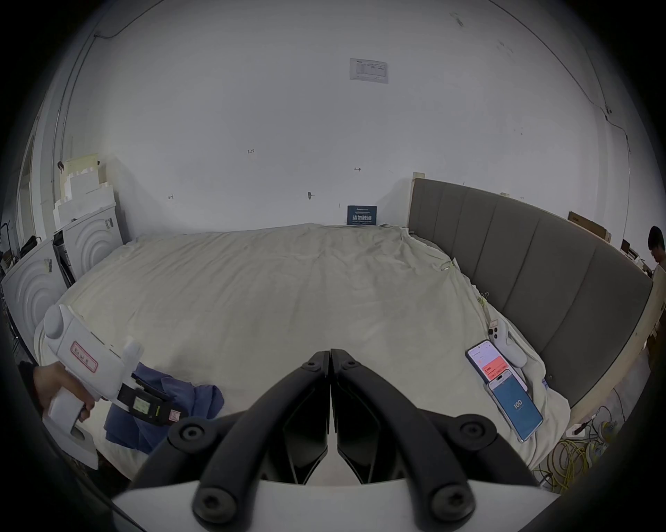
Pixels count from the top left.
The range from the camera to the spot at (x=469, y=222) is 21.0 inches.
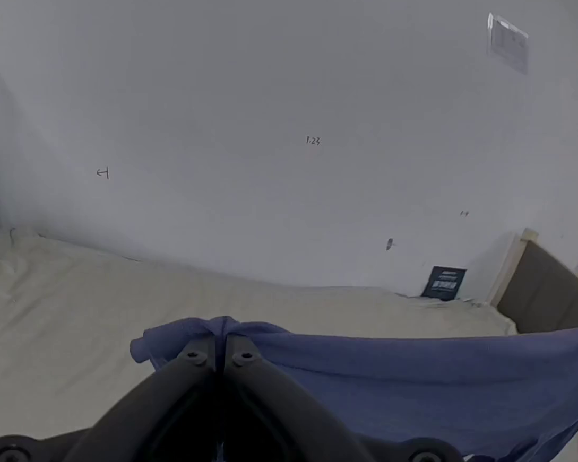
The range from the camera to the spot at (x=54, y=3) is 22.0 inches.
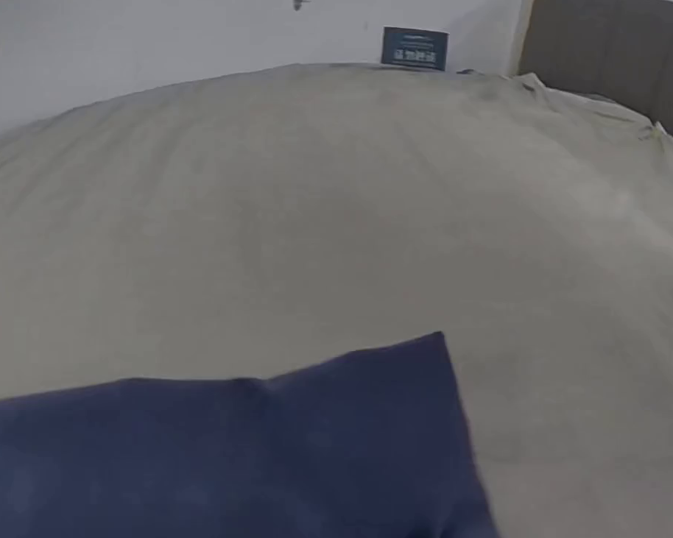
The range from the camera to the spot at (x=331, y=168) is 13.7 inches.
